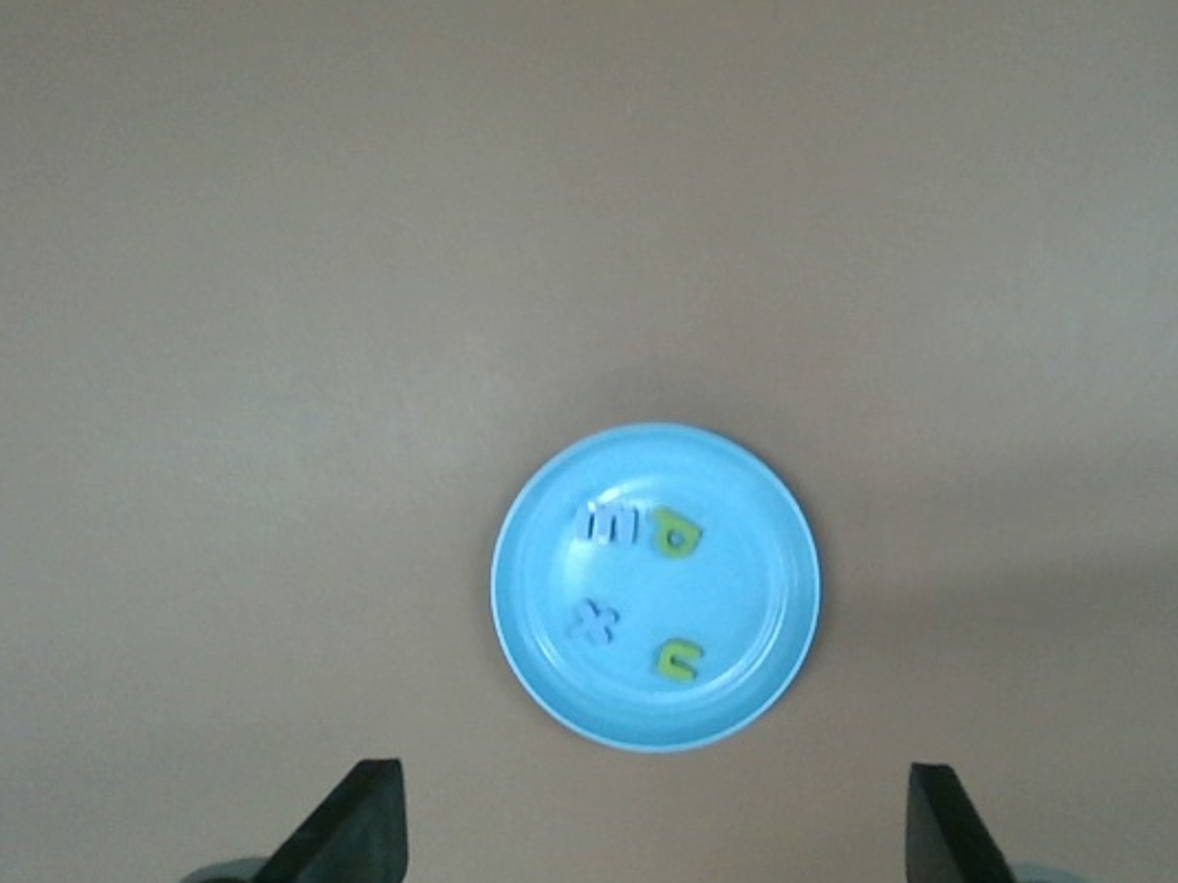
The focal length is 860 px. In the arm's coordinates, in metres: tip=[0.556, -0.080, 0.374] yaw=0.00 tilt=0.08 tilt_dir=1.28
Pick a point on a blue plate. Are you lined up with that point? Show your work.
Blue plate: pixel (655, 562)
Going straight down, the gripper lands at: (681, 582)
Gap right in the picture: about -0.016 m
Gap up in the picture: about 0.013 m
Picture right, in the arm's axes = (cos(yaw), sin(yaw)) = (cos(0.00), sin(0.00)) = (1.000, 0.000)
Picture up, in the arm's axes = (-sin(yaw), cos(yaw)) = (0.000, 1.000)
Move = gap right * picture right + gap up * picture up = -0.016 * (1.000, 0.000) + 0.013 * (0.000, 1.000) = (-0.016, 0.013) m
Target = tip + move = (0.556, -0.080) + (-0.016, 0.013) = (0.540, -0.067) m
Length of the move = sqrt((-0.016)^2 + 0.013^2) = 0.021 m
Lined up (within 0.02 m)? 0.021 >= 0.02, so no
